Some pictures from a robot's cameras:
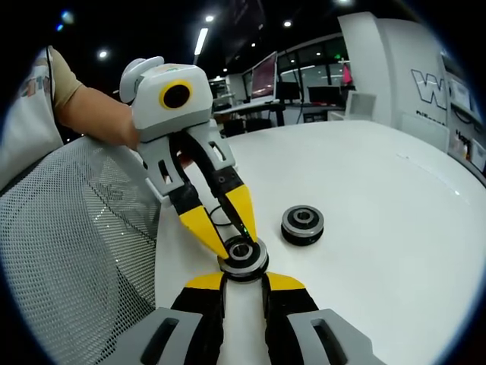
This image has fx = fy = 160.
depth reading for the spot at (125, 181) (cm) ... 21.7
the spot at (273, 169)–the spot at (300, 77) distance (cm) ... 395.5
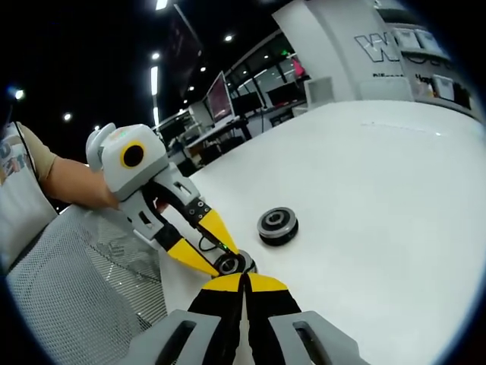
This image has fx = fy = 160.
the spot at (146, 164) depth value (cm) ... 11.9
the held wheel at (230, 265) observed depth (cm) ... 13.4
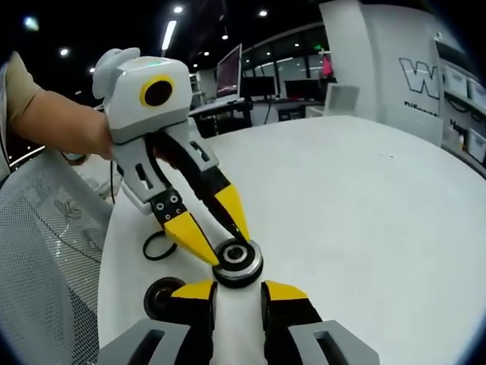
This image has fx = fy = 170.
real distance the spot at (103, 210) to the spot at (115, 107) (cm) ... 25.6
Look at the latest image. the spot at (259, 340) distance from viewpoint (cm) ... 8.0
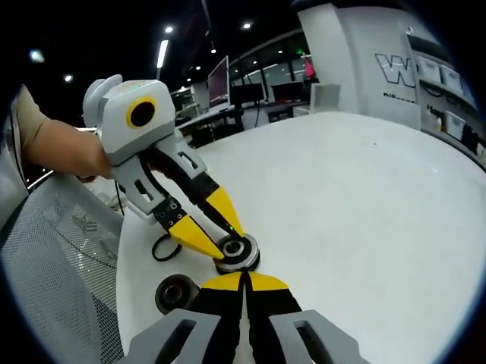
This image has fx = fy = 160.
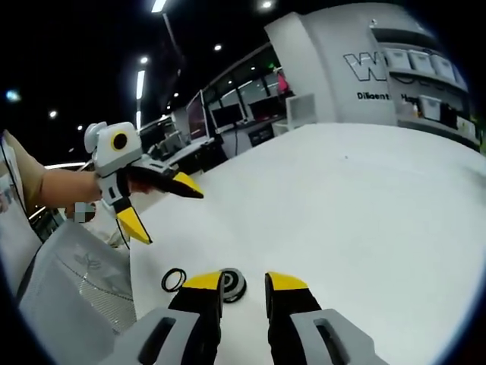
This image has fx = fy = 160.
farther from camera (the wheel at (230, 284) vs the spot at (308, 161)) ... spot at (308, 161)
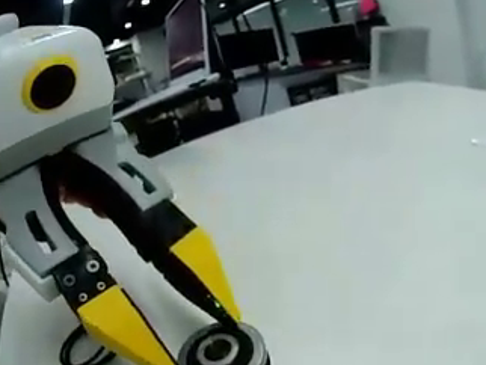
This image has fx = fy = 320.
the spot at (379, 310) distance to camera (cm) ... 14.9
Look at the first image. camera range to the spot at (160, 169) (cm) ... 12.5
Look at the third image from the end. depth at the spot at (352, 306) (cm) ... 7.8
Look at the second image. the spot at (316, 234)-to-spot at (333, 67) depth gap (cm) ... 125.2
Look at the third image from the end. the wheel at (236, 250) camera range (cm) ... 13.2
